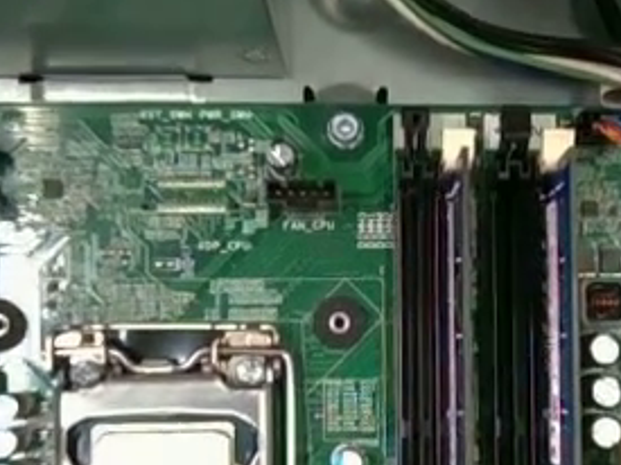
The depth of the spot at (193, 459) is 19.2 centimeters.
Looking through the camera, the spot at (588, 369) is about 18.8 centimeters away.
The estimated depth of the spot at (179, 272) from the camera is 20.5 centimeters.
From the spot at (615, 319) to the spot at (111, 48) it is 12.4 centimeters.
